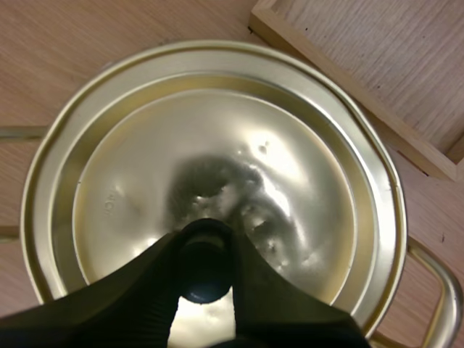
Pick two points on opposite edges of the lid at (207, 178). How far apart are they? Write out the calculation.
True size ≈ 16.0 cm
Edges: (34, 160), (402, 199)
Size in pixels = √((402 - 34)² + (199 - 160)²) = 370 px
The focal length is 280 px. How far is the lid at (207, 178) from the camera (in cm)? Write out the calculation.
Depth = focal length · true size / size in pixels = 280 · 16.0 / 370 = 12.1 cm
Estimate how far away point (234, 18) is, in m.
0.180
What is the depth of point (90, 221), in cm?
13.4
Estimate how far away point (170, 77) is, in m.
0.118
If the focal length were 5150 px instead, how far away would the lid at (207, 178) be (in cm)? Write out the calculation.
Depth = focal length · true size / size in pixels = 5150 · 16.0 / 370 = 222.7 cm
